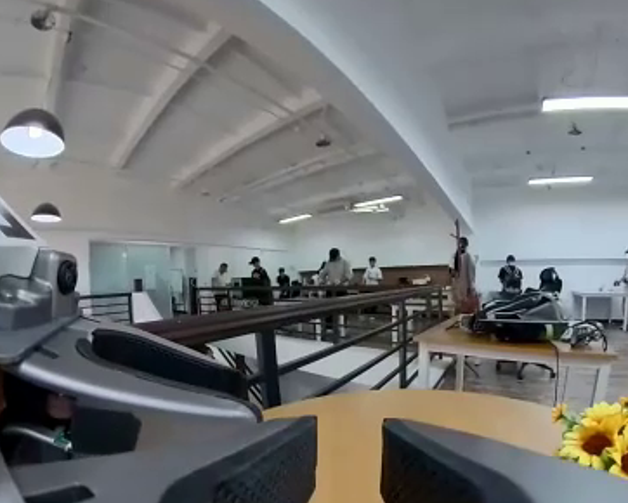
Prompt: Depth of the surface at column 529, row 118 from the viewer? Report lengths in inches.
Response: It's about 122 inches away.

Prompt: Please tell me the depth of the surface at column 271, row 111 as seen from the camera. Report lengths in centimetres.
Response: Roughly 392 centimetres from the viewpoint.

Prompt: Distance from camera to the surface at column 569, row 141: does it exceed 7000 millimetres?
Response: No.

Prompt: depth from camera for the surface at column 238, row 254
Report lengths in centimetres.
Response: 657 centimetres or so.

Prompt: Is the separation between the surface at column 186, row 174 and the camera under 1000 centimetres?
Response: Yes.

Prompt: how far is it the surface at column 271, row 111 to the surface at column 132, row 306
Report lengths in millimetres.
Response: About 4725 millimetres, straight-line.

